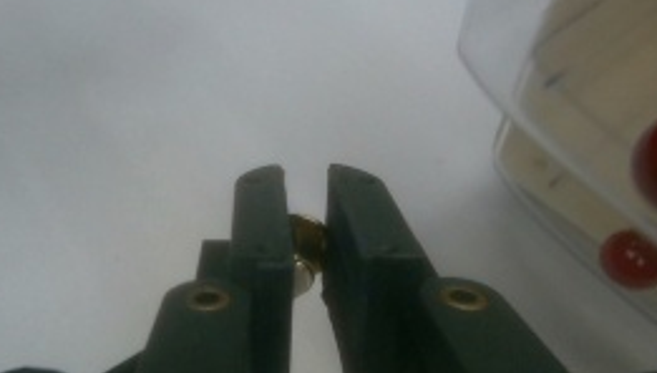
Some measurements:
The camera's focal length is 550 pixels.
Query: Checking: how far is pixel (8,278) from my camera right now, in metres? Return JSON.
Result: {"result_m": 0.225}
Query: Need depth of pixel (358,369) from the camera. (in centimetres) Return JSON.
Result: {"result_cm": 7.9}
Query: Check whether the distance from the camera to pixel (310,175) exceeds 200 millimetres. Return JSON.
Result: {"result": true}
